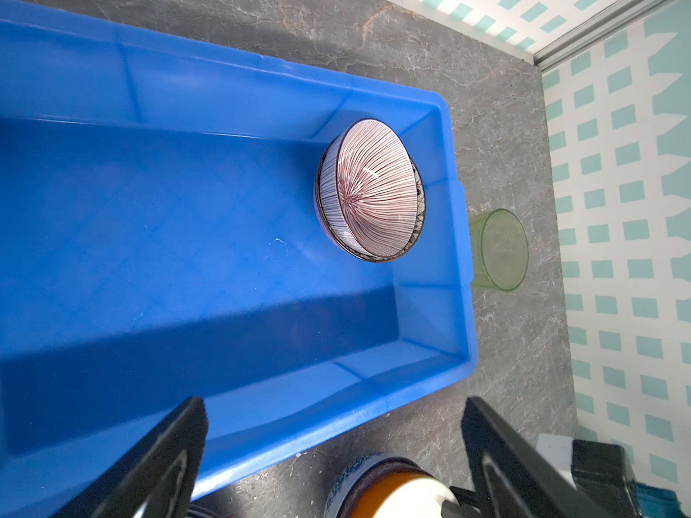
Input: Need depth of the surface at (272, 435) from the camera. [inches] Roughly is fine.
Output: 7
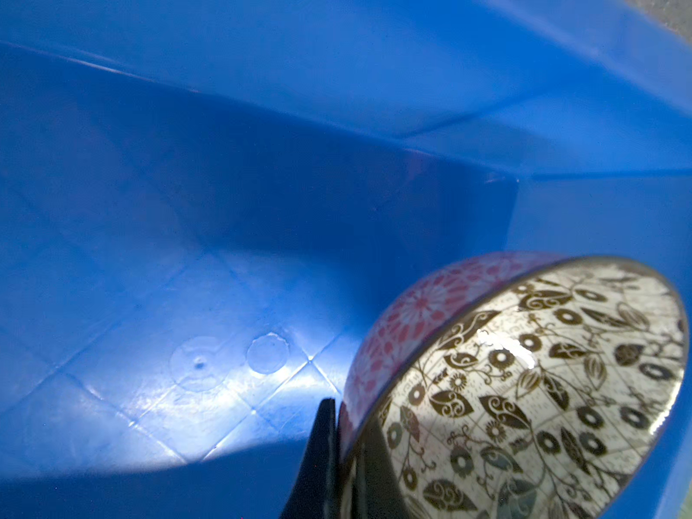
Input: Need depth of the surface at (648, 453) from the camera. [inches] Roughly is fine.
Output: 4
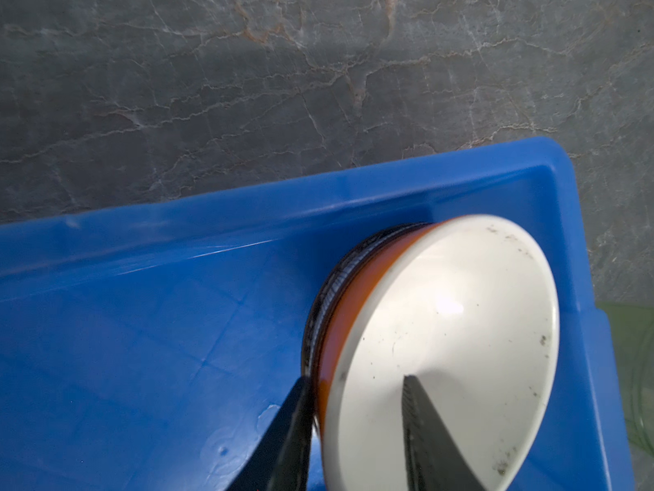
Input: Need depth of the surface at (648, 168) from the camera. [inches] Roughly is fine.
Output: 10
